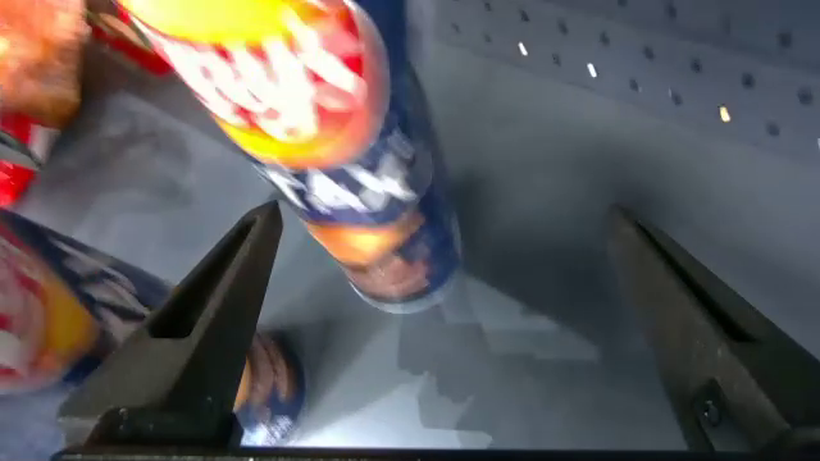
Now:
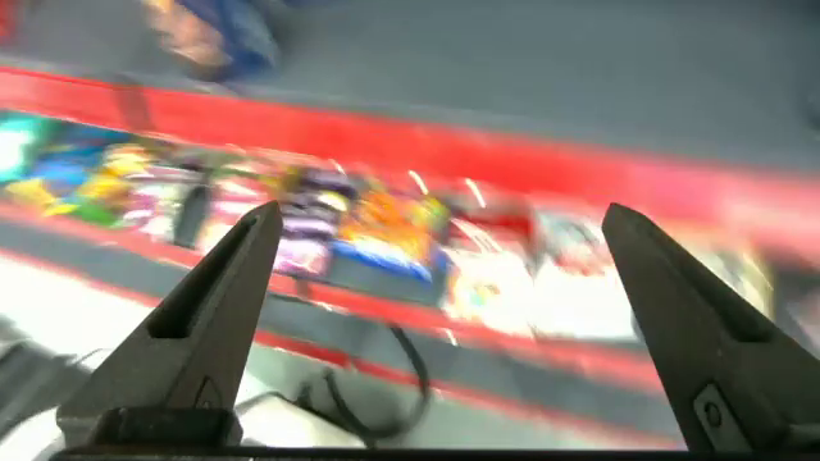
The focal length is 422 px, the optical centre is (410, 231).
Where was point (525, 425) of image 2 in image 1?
out of view
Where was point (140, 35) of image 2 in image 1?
hidden
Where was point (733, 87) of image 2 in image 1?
out of view
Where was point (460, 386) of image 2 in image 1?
out of view
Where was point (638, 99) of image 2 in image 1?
out of view
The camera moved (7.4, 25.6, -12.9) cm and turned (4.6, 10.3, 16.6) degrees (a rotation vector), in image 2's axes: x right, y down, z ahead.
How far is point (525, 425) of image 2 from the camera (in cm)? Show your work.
In image 1: out of view, so can't triangulate
Estimated depth ≈ 101.1 cm
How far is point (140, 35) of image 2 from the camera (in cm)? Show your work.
In image 1: hidden, so can't triangulate
Estimated depth ≈ 33.4 cm
